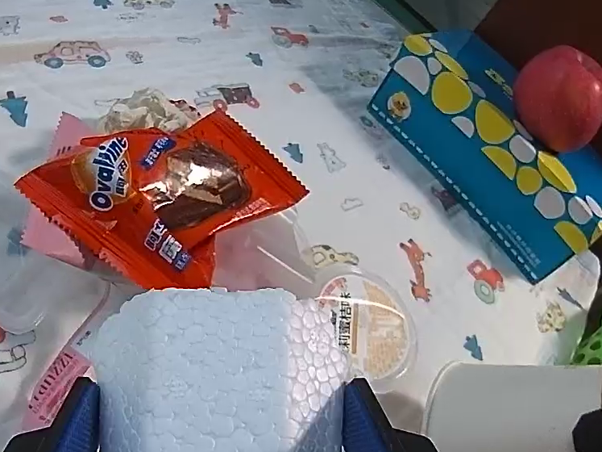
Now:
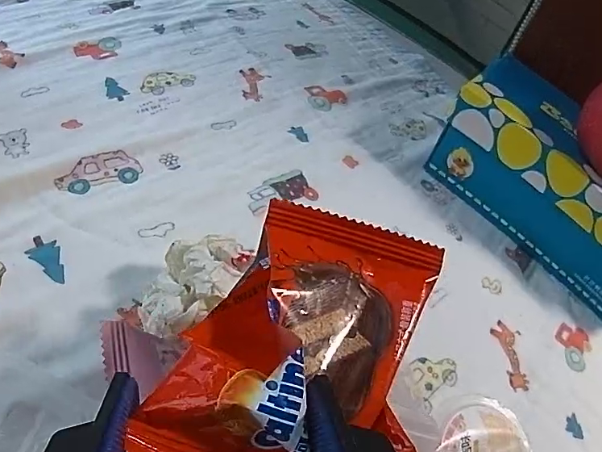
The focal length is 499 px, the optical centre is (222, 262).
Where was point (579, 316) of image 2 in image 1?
[497, 260]
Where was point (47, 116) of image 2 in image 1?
[39, 10]
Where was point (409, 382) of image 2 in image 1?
[304, 257]
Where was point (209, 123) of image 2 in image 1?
[177, 36]
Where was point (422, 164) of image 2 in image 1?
[365, 104]
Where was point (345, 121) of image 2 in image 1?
[301, 58]
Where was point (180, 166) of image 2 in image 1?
[142, 62]
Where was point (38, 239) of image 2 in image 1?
[11, 93]
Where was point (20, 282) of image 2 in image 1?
out of view
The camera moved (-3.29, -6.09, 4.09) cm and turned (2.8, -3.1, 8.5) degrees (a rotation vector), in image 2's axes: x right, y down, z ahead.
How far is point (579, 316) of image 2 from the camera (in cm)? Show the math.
In image 1: (497, 260)
Lens distortion: too large to triangulate
Depth by eye ≈ 31.0 cm
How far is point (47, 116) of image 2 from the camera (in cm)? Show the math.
In image 1: (39, 10)
Lens distortion: too large to triangulate
Depth by eye ≈ 31.6 cm
